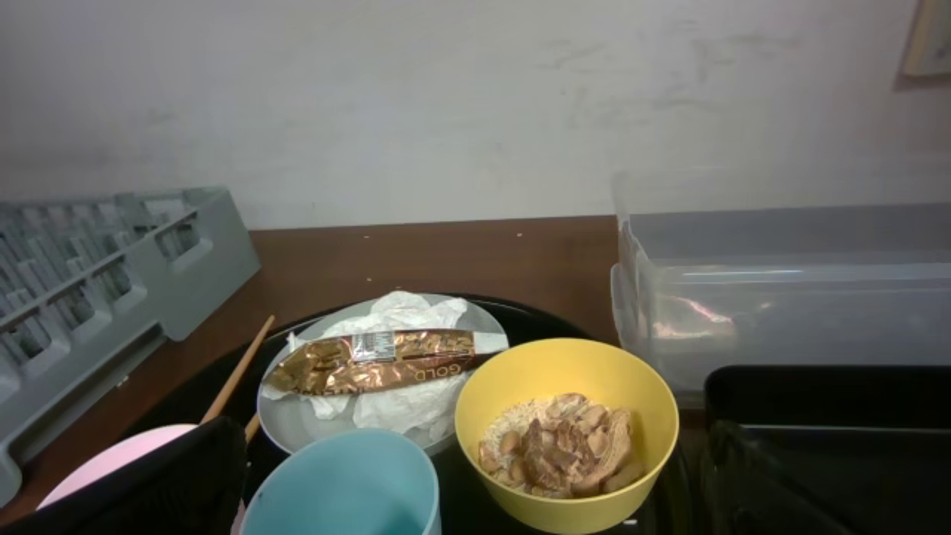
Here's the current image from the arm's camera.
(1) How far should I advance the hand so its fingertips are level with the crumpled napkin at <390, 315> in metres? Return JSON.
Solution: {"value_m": 0.291}
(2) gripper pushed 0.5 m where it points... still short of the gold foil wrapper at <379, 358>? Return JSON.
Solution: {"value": false}
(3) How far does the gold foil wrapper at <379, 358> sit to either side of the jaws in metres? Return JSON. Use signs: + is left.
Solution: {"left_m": 0.066}
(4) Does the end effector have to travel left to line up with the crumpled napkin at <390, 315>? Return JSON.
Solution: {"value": true}
